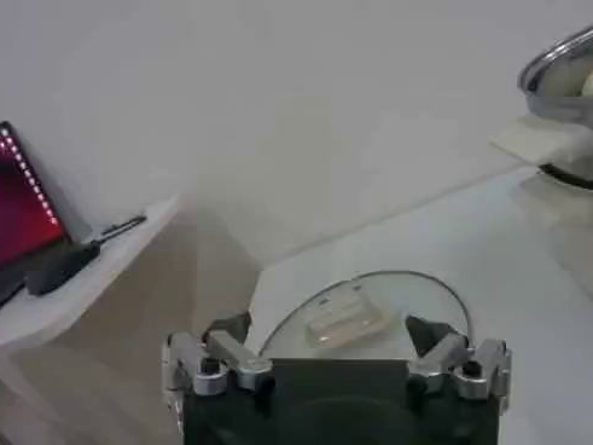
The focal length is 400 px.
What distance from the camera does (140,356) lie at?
995 millimetres

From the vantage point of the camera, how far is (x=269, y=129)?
2.357 ft

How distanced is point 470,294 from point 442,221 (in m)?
0.19

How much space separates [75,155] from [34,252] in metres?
0.22

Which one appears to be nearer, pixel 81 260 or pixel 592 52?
pixel 592 52

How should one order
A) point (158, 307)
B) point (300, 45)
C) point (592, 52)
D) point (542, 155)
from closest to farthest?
point (542, 155) < point (592, 52) < point (300, 45) < point (158, 307)

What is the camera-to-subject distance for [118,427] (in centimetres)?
111.1

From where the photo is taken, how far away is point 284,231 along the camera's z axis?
0.80m

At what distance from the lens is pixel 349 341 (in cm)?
47.8

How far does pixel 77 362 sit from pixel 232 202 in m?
0.63

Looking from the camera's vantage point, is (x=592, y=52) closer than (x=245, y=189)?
Yes

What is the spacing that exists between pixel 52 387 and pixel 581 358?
120.6 centimetres

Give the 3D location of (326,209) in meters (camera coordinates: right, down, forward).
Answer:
(0.059, -0.024, 0.767)

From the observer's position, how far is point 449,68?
63.1 centimetres

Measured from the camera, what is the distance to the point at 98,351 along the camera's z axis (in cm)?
100.4

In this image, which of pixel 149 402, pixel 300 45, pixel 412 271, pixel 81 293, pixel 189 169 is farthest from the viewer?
pixel 149 402

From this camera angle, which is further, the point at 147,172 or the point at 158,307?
the point at 158,307

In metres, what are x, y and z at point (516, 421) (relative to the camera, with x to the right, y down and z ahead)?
(0.185, 0.167, 0.326)

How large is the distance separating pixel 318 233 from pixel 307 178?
0.379 ft

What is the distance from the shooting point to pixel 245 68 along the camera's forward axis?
2.230 feet

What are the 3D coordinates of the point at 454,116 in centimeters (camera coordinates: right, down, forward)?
(26.7, -17.8, 66.1)

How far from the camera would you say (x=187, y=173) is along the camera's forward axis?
0.78m

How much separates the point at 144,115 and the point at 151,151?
68mm
